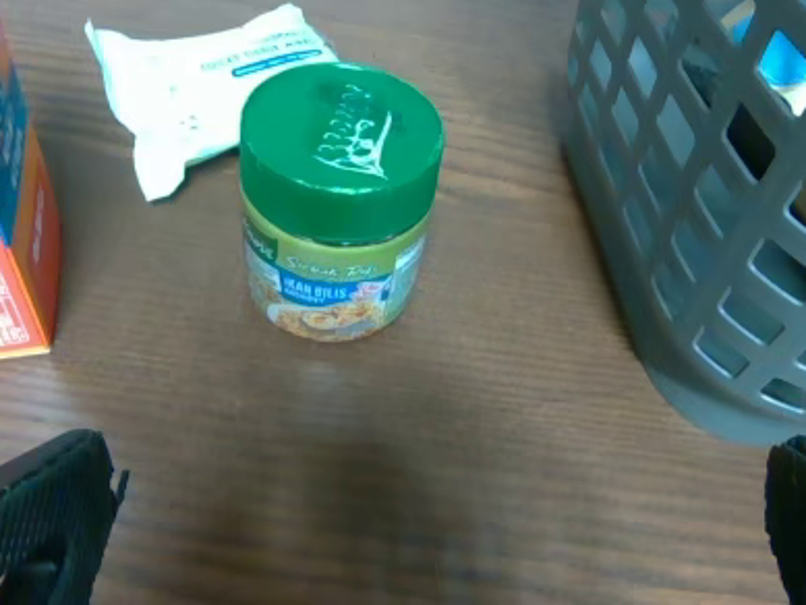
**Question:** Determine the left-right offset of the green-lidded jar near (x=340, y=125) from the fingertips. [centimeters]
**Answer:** 3.1 centimeters to the left

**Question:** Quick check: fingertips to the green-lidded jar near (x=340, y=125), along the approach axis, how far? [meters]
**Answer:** 0.137 meters

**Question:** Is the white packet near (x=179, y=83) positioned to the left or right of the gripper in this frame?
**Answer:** Left

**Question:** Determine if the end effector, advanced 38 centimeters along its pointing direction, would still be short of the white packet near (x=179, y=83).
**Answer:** No

